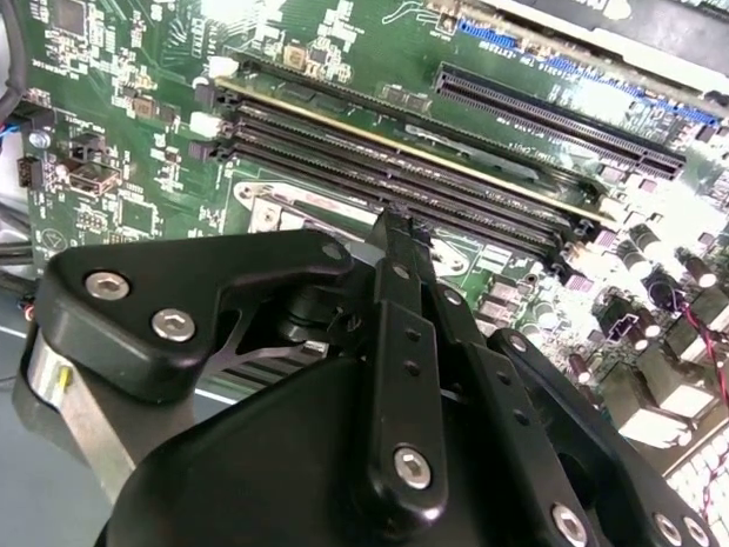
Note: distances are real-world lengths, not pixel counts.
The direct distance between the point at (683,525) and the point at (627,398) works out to 0.138 m.
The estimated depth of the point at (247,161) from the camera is 0.186 m.
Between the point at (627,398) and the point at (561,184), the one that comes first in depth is the point at (561,184).
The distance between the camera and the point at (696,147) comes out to 0.163 m.
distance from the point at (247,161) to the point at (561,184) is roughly 0.118 m
